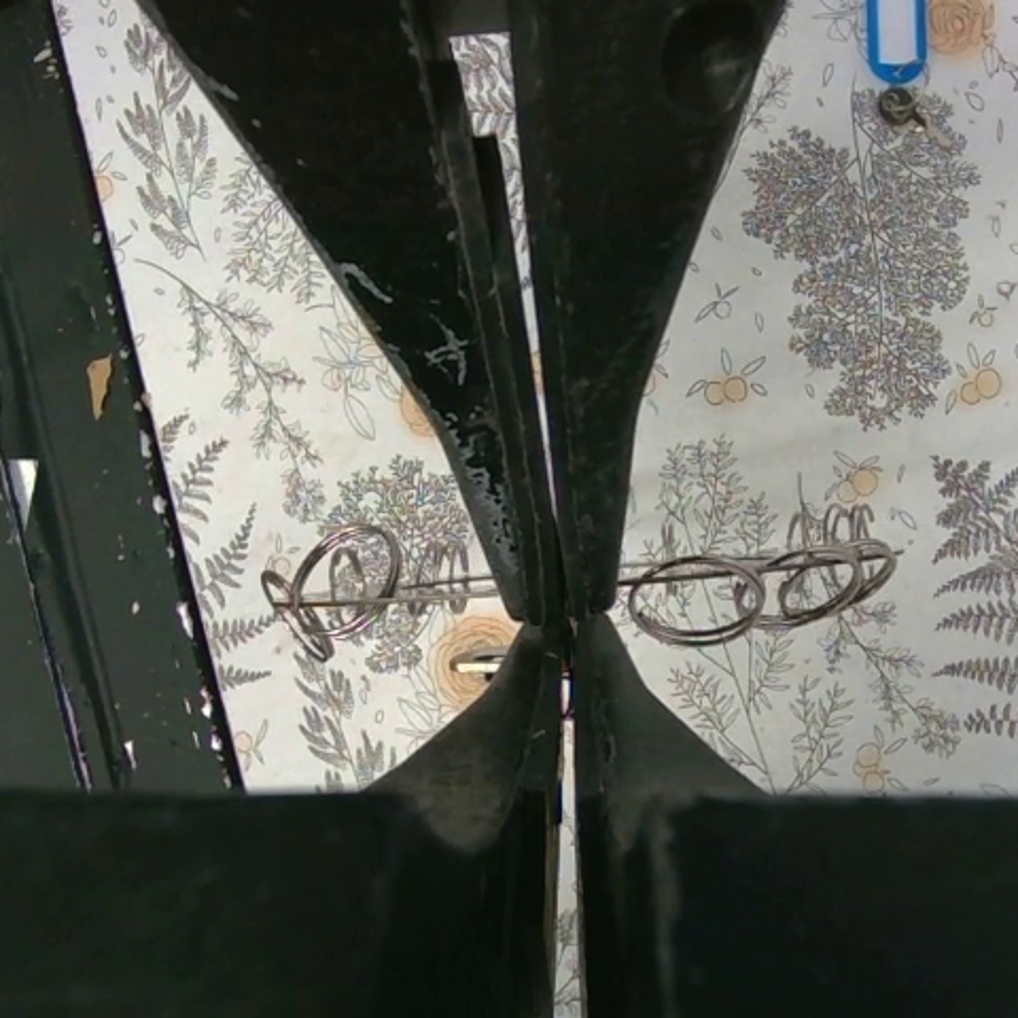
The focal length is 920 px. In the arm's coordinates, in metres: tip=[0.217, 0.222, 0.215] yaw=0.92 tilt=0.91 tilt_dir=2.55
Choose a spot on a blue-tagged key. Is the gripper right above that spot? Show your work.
Blue-tagged key: at (893, 43)
Where the gripper would land: (618, 581)
Error right in the picture: about 0.108 m
Error up in the picture: about 0.205 m
Picture right, in the arm's axes = (cos(yaw), sin(yaw)) = (cos(0.92), sin(0.92)) = (0.606, 0.796)
Picture up, in the arm's axes = (-sin(yaw), cos(yaw)) = (-0.796, 0.606)
Move = error right * picture right + error up * picture up = 0.108 * (0.606, 0.796) + 0.205 * (-0.796, 0.606) = (-0.098, 0.210) m
New position = tip + move = (0.217, 0.222) + (-0.098, 0.210) = (0.119, 0.432) m
Distance to move = sqrt((-0.098)^2 + 0.210^2) = 0.232 m
Lined up (within 0.02 m)? 0.232 >= 0.02, so no
